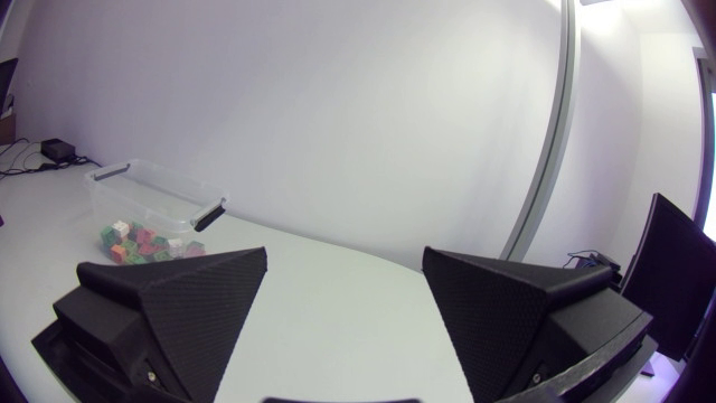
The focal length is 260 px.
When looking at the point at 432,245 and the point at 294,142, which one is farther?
the point at 432,245

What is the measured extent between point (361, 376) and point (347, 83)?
27.28 inches

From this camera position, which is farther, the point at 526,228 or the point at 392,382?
the point at 526,228

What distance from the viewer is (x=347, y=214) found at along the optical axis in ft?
2.556

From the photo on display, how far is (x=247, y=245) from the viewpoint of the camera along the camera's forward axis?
621 millimetres

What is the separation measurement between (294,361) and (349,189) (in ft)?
1.682

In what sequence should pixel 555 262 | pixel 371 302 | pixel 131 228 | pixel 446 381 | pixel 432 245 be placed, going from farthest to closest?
1. pixel 555 262
2. pixel 432 245
3. pixel 371 302
4. pixel 446 381
5. pixel 131 228

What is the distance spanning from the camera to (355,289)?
1.920 ft

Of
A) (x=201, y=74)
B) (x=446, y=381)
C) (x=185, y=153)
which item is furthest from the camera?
(x=185, y=153)

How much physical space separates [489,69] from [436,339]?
2.605ft

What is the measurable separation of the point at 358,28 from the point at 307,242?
0.649m

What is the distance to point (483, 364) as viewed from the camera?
2.12 inches

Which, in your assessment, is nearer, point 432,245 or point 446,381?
point 446,381

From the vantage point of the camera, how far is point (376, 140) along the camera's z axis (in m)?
0.723

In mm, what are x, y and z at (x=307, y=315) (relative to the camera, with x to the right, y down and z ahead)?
(-80, 249, 454)

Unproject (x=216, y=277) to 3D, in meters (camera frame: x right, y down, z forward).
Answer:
(-0.037, 0.025, 0.063)

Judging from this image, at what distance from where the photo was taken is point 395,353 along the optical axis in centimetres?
40.6

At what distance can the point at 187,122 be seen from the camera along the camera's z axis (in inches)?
26.31

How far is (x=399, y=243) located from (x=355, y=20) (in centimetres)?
71.0

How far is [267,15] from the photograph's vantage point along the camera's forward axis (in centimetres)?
59.4

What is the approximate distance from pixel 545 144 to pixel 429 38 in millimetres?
457

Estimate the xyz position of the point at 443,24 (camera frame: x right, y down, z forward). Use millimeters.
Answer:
(296, -509, 627)

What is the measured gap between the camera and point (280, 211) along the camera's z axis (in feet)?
2.506
